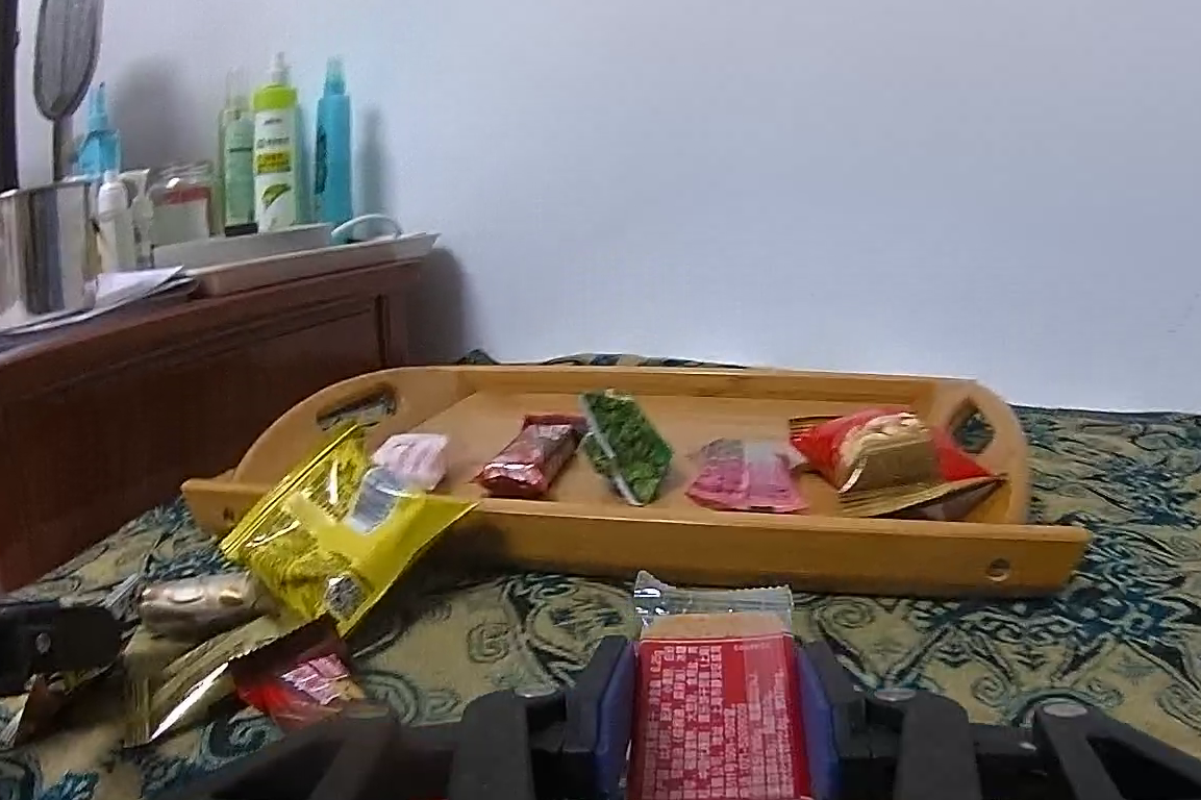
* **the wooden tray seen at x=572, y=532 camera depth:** 27.0 centimetres
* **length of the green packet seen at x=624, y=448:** 5.2 centimetres
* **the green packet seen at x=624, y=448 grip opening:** 3.1 centimetres
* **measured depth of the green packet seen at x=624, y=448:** 32.1 centimetres
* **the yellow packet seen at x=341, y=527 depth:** 25.2 centimetres
